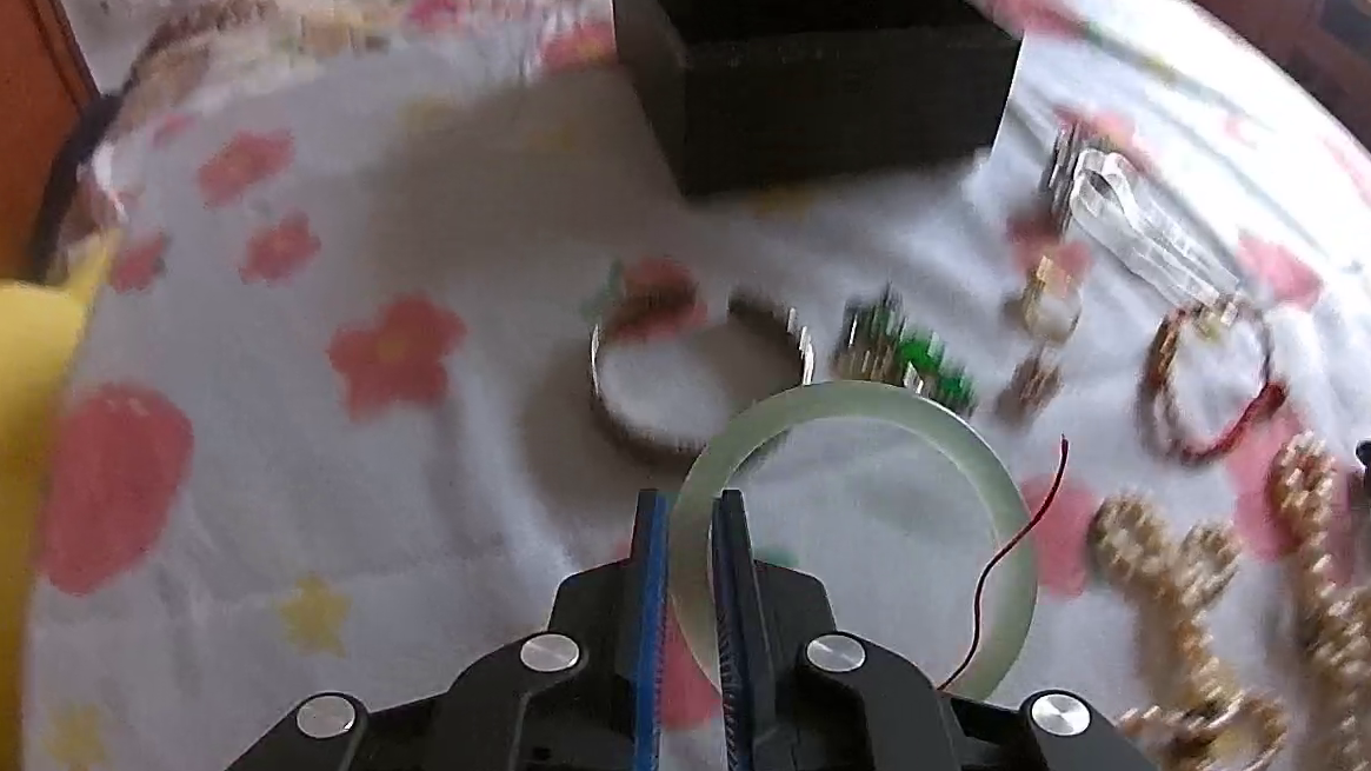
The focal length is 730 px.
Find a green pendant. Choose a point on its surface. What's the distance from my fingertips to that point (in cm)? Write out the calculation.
Where the fingertips would meet: pixel (689, 521), depth ≈ 13.1 cm
Green pendant: pixel (911, 356), depth ≈ 20.3 cm
Forward = object depth - fingertip depth = 20.3 - 13.1 = 7.2 cm
Right of the fingertips ≈ 6.4 cm
Down from the fingertips ≈ -2.8 cm
Straight-line distance = √(forward² + right² + down²) = √(7.2² + 6.4² + (-2.8)²) = 10.0 cm
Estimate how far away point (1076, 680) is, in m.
0.141
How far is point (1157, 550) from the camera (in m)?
0.159
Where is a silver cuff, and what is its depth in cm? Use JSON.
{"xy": [644, 409], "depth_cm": 19.4}
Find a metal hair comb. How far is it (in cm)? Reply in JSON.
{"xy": [1126, 213], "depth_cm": 24.9}
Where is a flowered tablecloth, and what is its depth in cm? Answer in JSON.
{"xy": [456, 498], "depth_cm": 17.6}
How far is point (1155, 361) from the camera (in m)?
0.198
